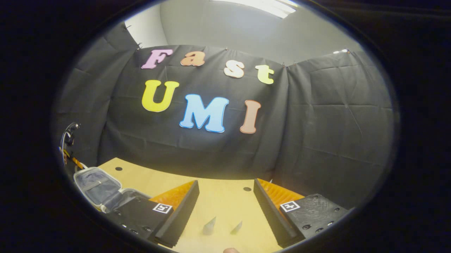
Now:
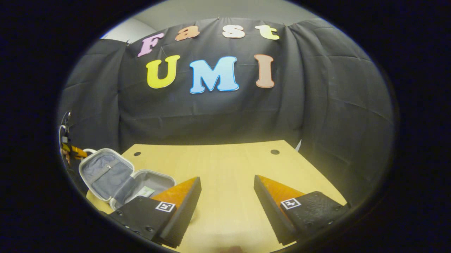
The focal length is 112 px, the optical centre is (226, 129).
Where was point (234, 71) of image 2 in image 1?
[223, 114]
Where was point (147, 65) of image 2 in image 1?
[146, 83]
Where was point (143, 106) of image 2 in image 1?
[132, 123]
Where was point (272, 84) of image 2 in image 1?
[253, 130]
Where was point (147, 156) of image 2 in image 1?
[129, 174]
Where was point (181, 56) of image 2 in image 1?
[180, 84]
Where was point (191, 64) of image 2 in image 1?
[186, 96]
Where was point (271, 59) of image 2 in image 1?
[259, 105]
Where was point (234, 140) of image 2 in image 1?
[209, 175]
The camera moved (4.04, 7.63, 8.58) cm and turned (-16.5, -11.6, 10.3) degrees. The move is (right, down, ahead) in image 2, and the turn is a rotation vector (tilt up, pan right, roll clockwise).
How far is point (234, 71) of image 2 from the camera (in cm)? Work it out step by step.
In image 1: (223, 114)
Lens distortion: too large to triangulate
Depth by eye ~ 66.4 cm
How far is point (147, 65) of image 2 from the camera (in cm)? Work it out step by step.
In image 1: (146, 83)
Lens distortion: too large to triangulate
Depth by eye ~ 60.7 cm
